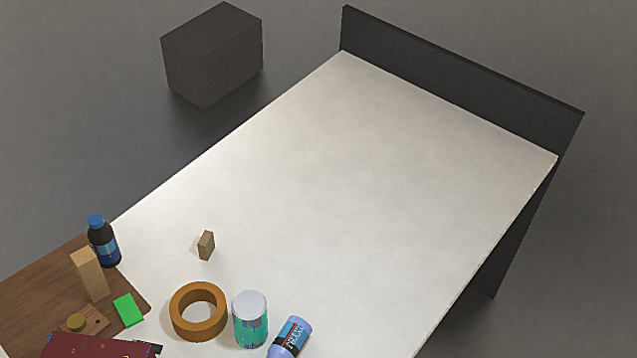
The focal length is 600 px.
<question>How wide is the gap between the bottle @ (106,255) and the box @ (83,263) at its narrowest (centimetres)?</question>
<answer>3</answer>
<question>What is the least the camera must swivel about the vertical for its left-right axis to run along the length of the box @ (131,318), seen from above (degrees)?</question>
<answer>55</answer>
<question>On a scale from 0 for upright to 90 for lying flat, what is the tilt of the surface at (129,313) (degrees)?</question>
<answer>90</answer>
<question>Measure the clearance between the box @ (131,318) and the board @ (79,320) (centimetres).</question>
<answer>2</answer>
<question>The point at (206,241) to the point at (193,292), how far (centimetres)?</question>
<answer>12</answer>
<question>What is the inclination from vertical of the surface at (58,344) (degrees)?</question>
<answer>90</answer>
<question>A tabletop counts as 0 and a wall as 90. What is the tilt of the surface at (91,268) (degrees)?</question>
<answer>90</answer>
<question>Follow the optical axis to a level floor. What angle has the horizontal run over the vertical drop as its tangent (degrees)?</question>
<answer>42</answer>
